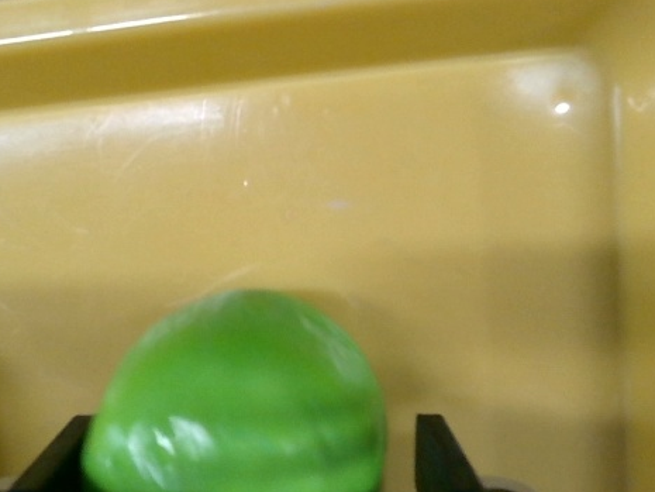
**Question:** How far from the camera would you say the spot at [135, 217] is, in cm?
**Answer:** 17.2 centimeters

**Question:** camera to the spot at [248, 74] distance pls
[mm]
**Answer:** 163 millimeters

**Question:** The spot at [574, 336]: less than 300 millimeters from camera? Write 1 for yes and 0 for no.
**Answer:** 1

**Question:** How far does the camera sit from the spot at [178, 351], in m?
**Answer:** 0.126 meters

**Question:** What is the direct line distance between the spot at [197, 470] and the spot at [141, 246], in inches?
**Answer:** 3.3 inches

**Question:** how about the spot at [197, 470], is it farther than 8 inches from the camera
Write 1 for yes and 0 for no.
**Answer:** 0

